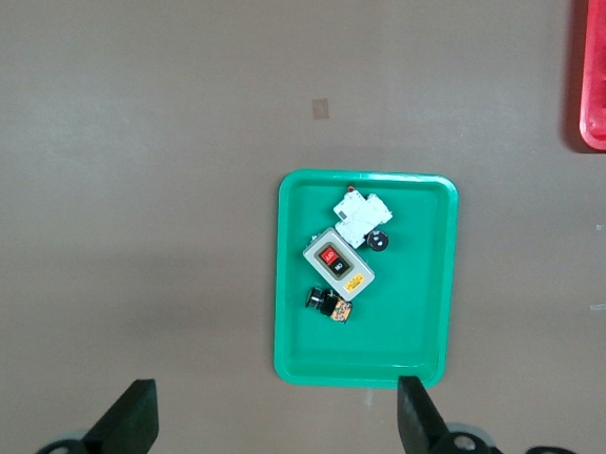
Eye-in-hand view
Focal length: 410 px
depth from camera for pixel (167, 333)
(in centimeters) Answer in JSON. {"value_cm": 65.1}
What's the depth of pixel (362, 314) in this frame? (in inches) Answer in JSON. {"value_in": 25.2}
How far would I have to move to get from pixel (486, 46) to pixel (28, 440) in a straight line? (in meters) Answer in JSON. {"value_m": 0.962}
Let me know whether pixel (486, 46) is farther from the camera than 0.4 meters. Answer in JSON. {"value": true}
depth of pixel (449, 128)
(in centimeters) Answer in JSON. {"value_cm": 60.9}
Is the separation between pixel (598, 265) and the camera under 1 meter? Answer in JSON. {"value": true}
